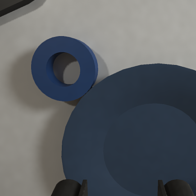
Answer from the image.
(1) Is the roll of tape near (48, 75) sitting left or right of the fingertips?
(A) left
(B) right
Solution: A
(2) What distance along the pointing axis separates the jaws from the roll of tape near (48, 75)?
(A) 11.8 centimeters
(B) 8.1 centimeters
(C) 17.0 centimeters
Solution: A
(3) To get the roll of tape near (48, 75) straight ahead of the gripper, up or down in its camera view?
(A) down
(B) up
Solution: B
